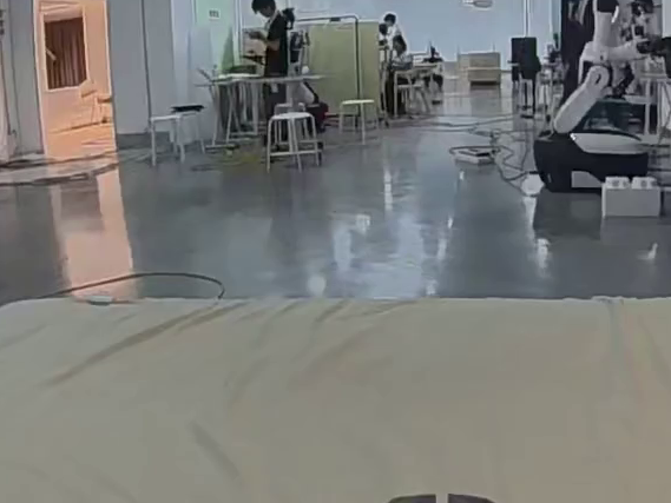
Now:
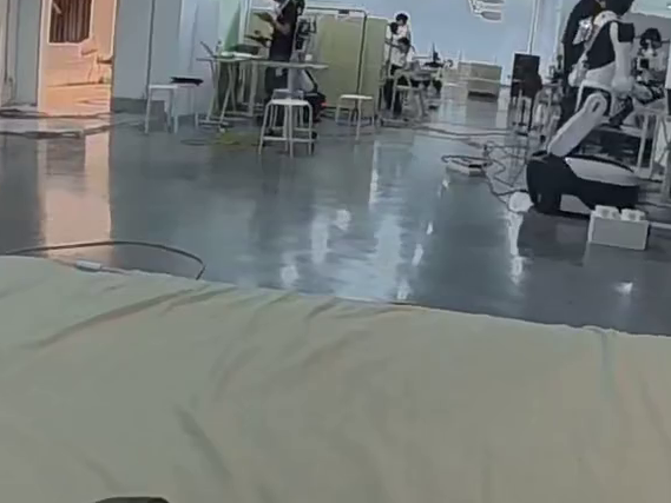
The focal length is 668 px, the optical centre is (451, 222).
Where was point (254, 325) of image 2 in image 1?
[264, 337]
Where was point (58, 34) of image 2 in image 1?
[55, 80]
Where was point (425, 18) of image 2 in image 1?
[417, 14]
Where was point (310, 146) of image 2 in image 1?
[319, 156]
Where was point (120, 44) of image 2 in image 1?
[118, 81]
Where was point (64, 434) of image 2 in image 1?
[85, 462]
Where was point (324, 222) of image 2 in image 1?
[344, 229]
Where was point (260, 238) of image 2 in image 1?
[280, 253]
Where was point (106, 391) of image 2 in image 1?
[124, 417]
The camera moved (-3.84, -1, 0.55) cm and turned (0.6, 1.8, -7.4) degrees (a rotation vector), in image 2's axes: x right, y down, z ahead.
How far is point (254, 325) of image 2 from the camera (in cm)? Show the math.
Match in image 1: (264, 337)
Lens distortion: too large to triangulate
Estimated depth ≈ 90.6 cm
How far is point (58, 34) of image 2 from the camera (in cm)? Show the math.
Match in image 1: (55, 80)
Lens distortion: too large to triangulate
Estimated depth ≈ 642.9 cm
